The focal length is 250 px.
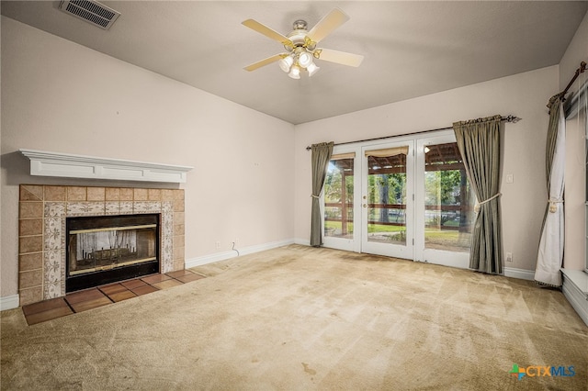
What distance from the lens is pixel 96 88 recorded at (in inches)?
122

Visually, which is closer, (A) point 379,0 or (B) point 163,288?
(A) point 379,0

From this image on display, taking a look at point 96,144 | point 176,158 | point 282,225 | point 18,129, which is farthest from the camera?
point 282,225

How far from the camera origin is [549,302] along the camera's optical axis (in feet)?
8.80

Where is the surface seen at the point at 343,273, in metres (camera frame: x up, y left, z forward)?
(-1.18, -0.74, 3.71)

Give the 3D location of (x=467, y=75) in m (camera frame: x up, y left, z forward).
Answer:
(1.78, -2.57, 3.66)

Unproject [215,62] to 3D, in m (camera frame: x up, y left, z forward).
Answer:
(1.79, 1.06, 3.34)

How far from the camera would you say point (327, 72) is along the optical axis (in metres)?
3.55

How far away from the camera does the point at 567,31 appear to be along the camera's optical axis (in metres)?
2.66

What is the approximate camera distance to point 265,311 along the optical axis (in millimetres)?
2492

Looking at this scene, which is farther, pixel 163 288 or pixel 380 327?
pixel 163 288

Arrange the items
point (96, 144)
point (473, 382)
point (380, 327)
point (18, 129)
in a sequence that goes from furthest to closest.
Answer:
point (96, 144)
point (18, 129)
point (380, 327)
point (473, 382)

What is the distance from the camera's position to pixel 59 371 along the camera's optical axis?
1.63 metres

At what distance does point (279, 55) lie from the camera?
8.16 ft

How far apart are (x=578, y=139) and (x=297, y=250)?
4.49m

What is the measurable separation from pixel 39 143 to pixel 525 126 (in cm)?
619

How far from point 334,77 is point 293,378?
3.66 m

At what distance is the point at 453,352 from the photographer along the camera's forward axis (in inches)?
72.2

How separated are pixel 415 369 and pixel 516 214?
3.24 m

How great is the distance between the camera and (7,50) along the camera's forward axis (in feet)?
8.34

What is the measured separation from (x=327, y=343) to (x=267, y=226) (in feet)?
11.9

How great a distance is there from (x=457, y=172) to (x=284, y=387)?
4099mm

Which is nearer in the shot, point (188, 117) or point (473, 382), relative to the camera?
point (473, 382)
